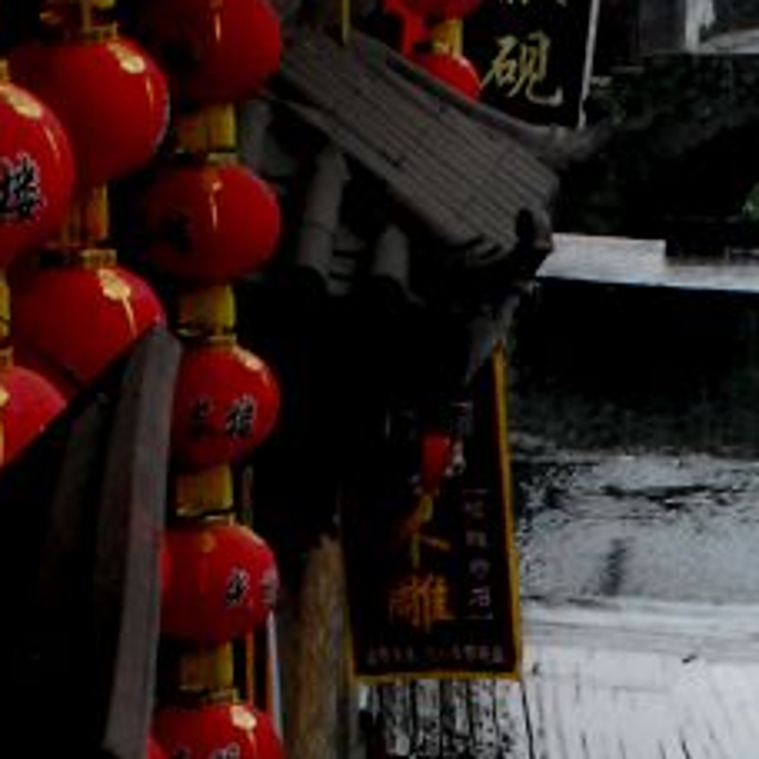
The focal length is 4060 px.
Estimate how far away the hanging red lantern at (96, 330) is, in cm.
651.2
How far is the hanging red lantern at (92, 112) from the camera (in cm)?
680.5
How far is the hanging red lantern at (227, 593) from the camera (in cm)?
787.9
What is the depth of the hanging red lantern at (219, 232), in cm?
842.2
